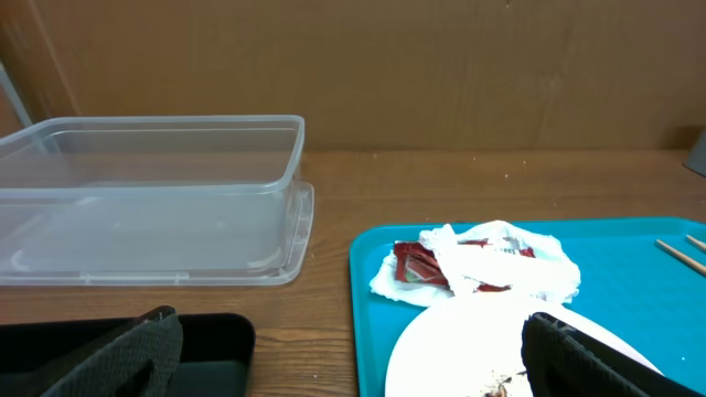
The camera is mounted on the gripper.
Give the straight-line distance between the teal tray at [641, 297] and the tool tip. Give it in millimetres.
about 350 millimetres
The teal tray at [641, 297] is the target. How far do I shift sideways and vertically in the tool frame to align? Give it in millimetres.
right by 261 millimetres, then down by 149 millimetres
